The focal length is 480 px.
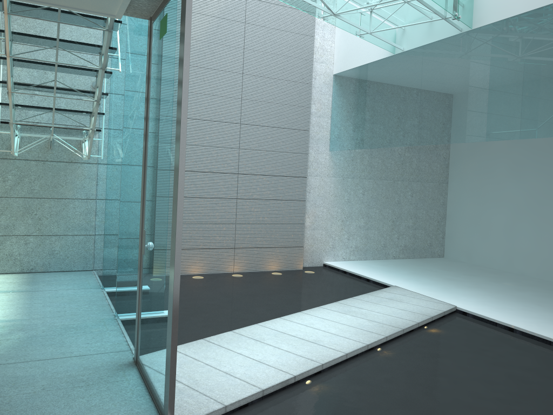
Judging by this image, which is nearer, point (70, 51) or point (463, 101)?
point (463, 101)

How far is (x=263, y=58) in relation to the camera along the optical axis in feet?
19.9

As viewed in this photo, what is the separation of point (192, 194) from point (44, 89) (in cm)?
214

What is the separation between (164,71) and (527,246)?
5818 mm

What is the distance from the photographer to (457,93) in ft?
15.4

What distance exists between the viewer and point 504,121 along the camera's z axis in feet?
13.8

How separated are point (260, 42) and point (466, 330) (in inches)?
160

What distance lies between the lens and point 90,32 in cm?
532

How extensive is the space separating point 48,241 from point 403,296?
12.6 feet

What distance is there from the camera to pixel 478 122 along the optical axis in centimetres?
445

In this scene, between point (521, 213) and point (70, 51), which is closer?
point (70, 51)

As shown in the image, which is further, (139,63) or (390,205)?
(390,205)

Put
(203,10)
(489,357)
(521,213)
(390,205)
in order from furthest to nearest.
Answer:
(390,205) > (521,213) > (203,10) > (489,357)

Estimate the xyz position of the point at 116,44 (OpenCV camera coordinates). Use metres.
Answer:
(-1.42, -1.29, 4.23)

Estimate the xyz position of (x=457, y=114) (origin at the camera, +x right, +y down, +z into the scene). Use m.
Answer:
(1.77, -0.75, 4.68)

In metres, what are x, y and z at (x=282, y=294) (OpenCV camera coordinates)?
(0.06, 1.08, 5.00)

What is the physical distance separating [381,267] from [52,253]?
4.13 metres

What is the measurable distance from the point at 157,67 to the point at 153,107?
0.72 feet

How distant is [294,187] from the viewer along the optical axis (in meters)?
6.33

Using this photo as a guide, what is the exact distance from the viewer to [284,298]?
482 cm

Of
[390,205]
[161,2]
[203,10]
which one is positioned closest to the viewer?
[161,2]

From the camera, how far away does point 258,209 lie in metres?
6.12

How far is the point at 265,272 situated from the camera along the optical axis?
615 centimetres
